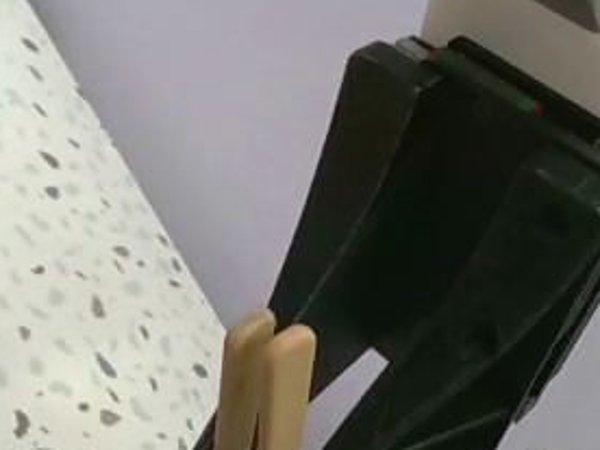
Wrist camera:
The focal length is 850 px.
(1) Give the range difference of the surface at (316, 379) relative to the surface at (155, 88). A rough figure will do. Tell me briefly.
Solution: Looks like -0.62 m.
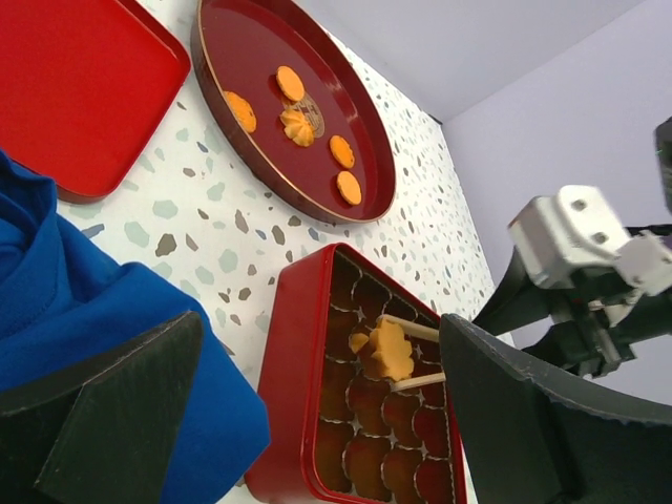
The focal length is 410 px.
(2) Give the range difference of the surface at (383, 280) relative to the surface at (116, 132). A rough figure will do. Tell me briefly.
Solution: Looks like 0.10 m.
